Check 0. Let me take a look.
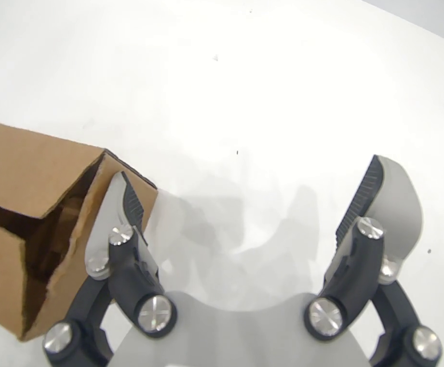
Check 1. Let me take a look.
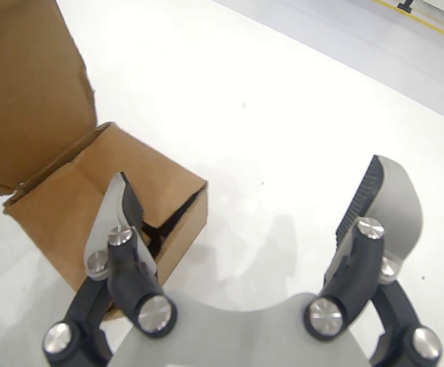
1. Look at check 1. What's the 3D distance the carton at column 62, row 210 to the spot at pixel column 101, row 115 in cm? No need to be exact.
Just about 15 cm.
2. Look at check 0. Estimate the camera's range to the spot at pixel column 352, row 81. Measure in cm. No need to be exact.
I'd say 22 cm.
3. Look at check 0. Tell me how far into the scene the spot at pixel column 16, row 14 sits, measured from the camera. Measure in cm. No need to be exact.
Somewhere near 24 cm.
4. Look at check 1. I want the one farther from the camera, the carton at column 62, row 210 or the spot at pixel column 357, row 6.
The spot at pixel column 357, row 6, I'd say.
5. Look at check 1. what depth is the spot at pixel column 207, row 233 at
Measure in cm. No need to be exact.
I'd estimate 21 cm.
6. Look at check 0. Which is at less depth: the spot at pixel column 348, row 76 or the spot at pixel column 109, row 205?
The spot at pixel column 109, row 205, by the look of it.
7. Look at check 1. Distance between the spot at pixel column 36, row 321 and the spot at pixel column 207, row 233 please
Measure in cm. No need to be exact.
They're about 14 cm apart.
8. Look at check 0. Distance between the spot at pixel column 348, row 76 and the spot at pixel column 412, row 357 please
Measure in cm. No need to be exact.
Roughly 24 cm.
